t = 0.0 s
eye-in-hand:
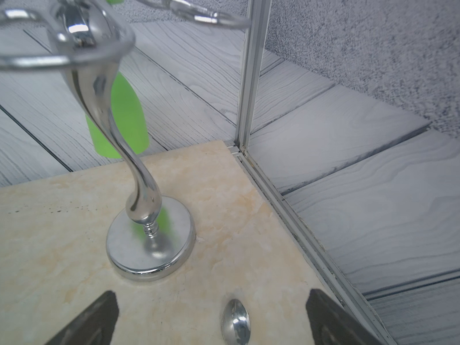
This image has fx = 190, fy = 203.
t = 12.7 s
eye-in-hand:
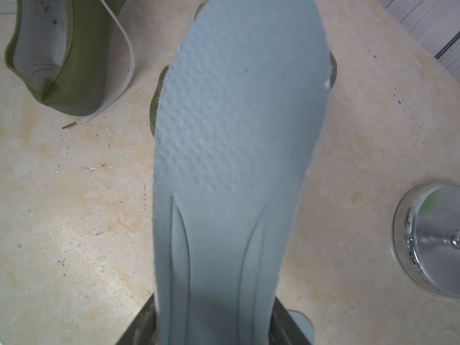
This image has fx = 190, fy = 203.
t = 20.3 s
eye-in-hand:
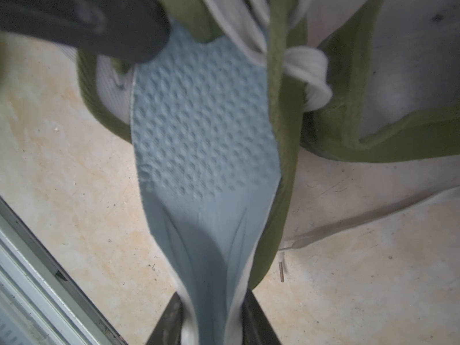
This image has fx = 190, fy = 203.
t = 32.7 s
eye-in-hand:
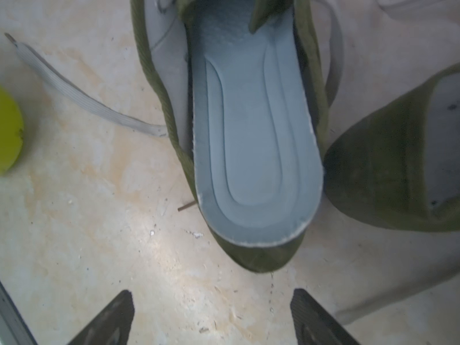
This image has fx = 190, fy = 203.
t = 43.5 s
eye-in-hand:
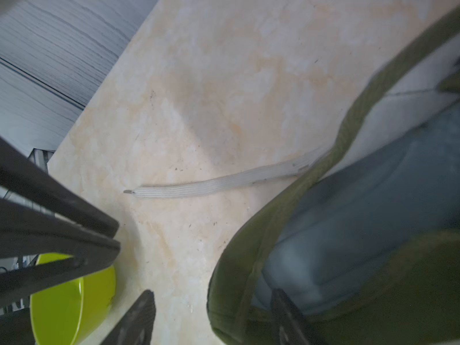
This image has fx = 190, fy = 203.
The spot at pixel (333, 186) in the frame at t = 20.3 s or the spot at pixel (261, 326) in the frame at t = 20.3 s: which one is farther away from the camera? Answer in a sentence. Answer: That would be the spot at pixel (333, 186) in the frame at t = 20.3 s.
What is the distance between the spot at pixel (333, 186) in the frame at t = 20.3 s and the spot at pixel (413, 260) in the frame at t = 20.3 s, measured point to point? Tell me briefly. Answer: roughly 8.7 cm
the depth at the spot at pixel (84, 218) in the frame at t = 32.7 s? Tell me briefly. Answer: Roughly 17.4 cm from the viewpoint.
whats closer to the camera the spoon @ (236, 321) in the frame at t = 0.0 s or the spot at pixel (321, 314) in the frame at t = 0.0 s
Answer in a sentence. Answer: The spot at pixel (321, 314) in the frame at t = 0.0 s is the nearer one.
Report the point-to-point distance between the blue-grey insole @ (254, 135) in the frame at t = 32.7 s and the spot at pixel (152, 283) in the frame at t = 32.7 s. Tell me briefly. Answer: 15.4 cm or so.
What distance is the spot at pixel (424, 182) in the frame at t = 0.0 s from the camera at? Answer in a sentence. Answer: That's 26.5 cm.
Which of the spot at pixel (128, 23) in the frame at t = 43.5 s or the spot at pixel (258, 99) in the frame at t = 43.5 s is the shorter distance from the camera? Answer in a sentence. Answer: The spot at pixel (258, 99) in the frame at t = 43.5 s is the nearer one.
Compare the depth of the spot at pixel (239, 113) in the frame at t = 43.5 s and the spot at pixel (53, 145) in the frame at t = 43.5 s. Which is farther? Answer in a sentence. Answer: The spot at pixel (53, 145) in the frame at t = 43.5 s is deeper.
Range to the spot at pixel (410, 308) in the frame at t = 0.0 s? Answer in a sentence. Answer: The depth is 27.7 cm.
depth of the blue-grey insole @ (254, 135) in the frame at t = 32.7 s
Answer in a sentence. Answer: That's 10.1 cm.
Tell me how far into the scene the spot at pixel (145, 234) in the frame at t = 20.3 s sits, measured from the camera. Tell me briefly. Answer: Looks like 18.9 cm.
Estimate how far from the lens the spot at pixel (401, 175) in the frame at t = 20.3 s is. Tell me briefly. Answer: About 15.8 cm from the camera.
